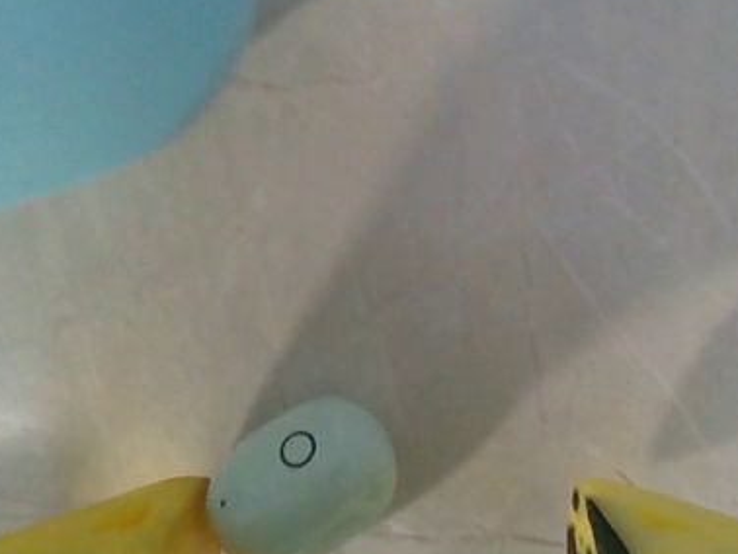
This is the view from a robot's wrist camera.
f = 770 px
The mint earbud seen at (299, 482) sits 8.5 centimeters from the camera.
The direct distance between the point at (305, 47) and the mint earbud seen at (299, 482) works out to 4.7 centimeters.
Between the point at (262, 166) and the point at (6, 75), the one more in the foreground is the point at (6, 75).
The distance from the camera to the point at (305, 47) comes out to 8.2 centimeters.
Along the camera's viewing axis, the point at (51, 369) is 9.0 centimeters out.
